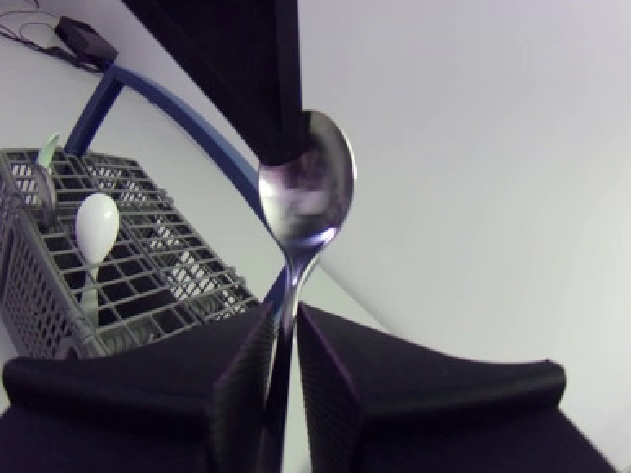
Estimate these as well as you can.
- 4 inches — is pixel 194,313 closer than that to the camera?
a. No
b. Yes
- a.
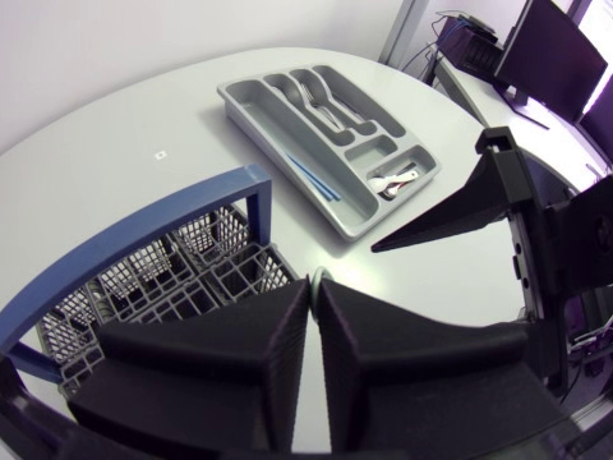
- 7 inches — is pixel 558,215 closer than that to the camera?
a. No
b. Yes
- b.
